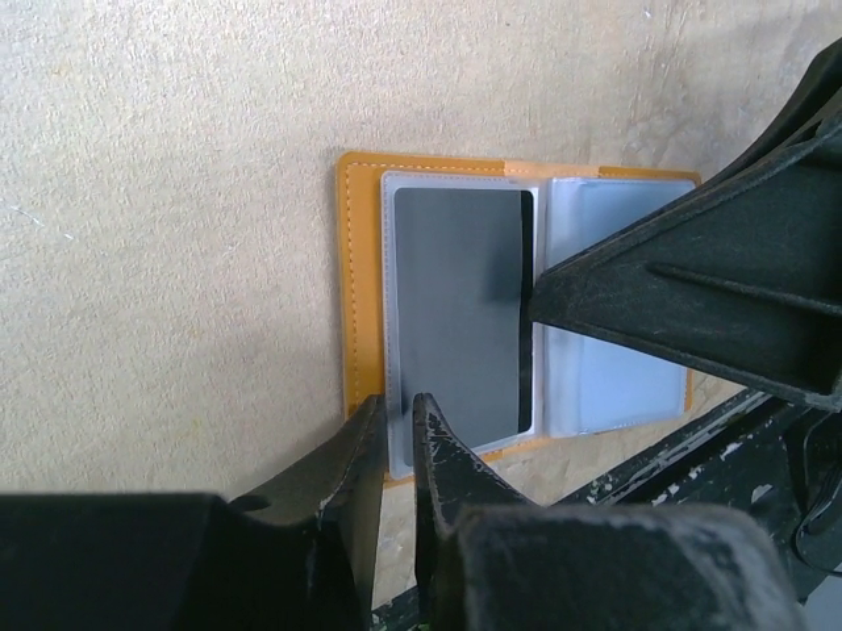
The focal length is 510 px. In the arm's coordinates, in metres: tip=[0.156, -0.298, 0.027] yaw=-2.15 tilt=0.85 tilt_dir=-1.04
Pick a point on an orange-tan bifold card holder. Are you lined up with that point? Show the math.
Orange-tan bifold card holder: at (449, 239)
Where the gripper would land if lowered straight down: (385, 398)
Gap right in the picture ≈ 0.020 m
Gap up in the picture ≈ 0.049 m
Picture right, in the arm's axes = (cos(yaw), sin(yaw)) = (cos(-2.15), sin(-2.15)) = (-0.547, -0.837)
Picture up, in the arm's axes = (-sin(yaw), cos(yaw)) = (0.837, -0.547)
Move = gap right * picture right + gap up * picture up = 0.020 * (-0.547, -0.837) + 0.049 * (0.837, -0.547) = (0.030, -0.044) m
New position = tip + move = (0.156, -0.298) + (0.030, -0.044) = (0.186, -0.342) m
Length of the move = sqrt(0.030^2 + (-0.044)^2) = 0.053 m
Lined up (within 0.02 m)? 0.053 >= 0.02, so no
